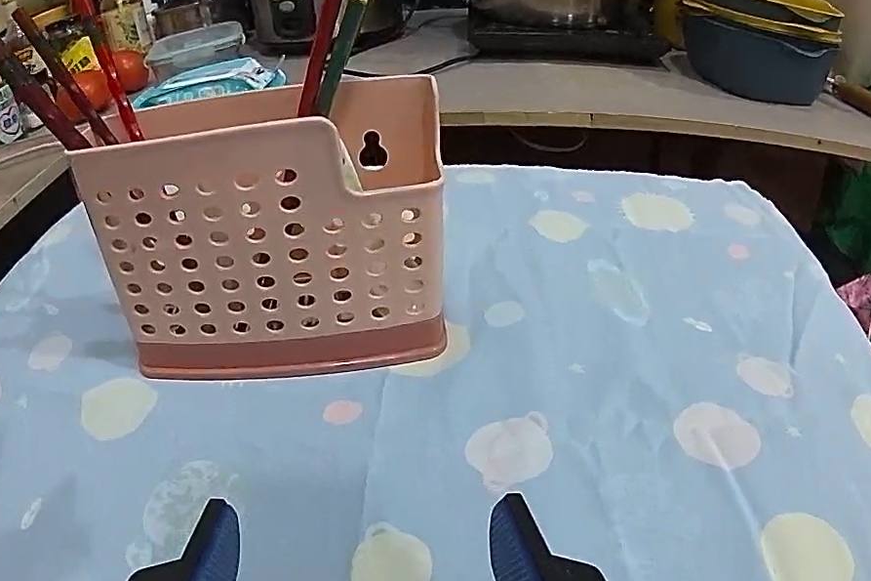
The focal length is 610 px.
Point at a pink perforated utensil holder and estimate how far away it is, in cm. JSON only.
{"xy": [239, 246], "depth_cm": 29.1}
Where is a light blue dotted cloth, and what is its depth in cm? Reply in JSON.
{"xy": [655, 365], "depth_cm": 31.5}
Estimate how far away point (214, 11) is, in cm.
95.8
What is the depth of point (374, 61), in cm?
78.2
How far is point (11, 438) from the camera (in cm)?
32.1
